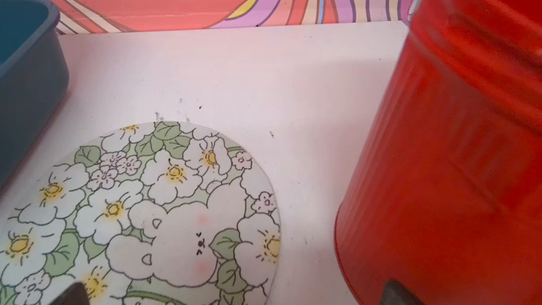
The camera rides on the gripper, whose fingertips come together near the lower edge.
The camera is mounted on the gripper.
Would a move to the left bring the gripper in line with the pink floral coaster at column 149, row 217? yes
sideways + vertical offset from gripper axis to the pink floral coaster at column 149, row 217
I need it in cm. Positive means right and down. -6.1, 5.2
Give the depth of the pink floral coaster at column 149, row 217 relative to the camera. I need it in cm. 19.9
